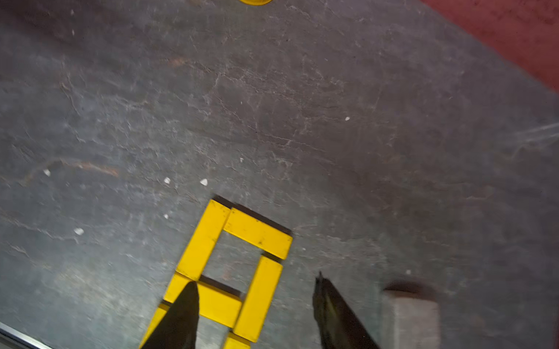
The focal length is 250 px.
Question: How far off is the point at (231, 189) from whoever took this picture in centimetres? Leave out the unit.
Answer: 35

Question: What is the distance between the camera and the point at (322, 3) in centimetres? Leave out the unit.
Answer: 42

Question: does the point at (103, 278) exceed 44 centimetres in distance from the camera
Yes or no?
Answer: no

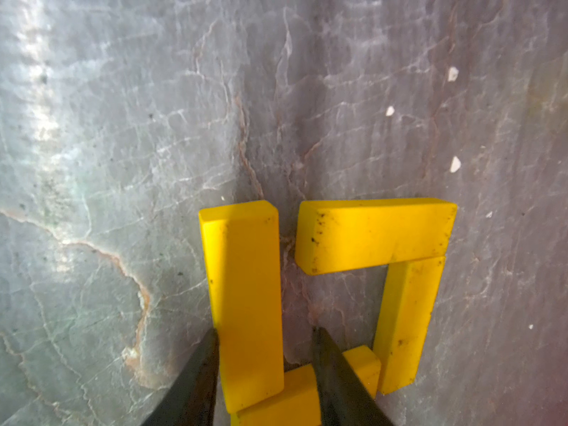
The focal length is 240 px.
Question: How far off is the point at (425, 240) from whoever took this picture in centimetres? Leave out the unit.
Answer: 14

Question: What is the distance between the camera and the point at (526, 248) in centimetres? Leave out the unit.
Answer: 23

Question: does the point at (508, 407) exceed 58 centimetres in distance from the camera
Yes or no?
Answer: no

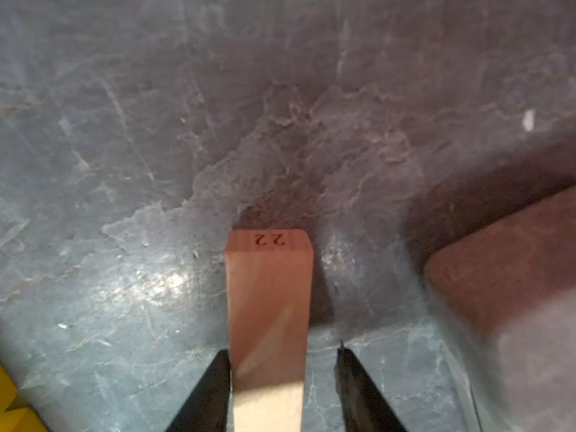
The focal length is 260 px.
Question: How far off is the point at (85, 228) from whoever took this picture in centimetres? Leave out the unit.
Answer: 8

Question: What is the distance between the camera and the point at (151, 66) in centimetres? Leave out the unit.
Answer: 7

Question: does the point at (39, 22) exceed 3 centimetres in distance from the camera
Yes or no?
Answer: yes

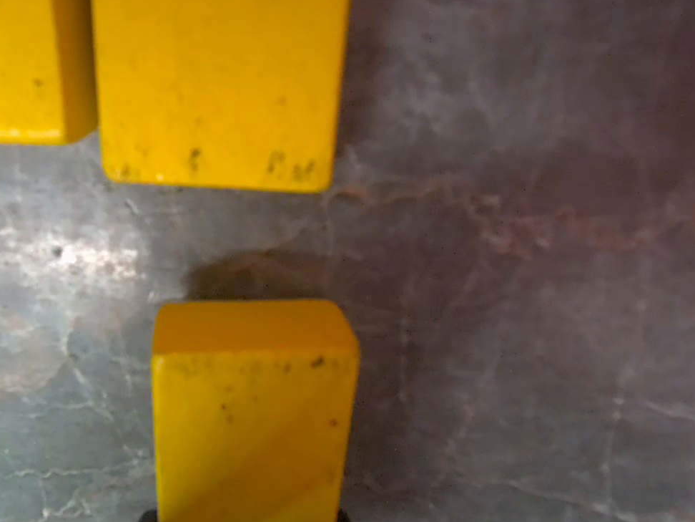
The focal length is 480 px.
Question: How far off is the point at (296, 466) from whoever took this picture in centimetres? Leave out the unit.
Answer: 8

Question: What is the distance between the camera and the point at (53, 345) in centimetres? Leave out the unit.
Answer: 8

Question: does the point at (351, 273) exceed 3 centimetres in distance from the camera
Yes or no?
Answer: yes

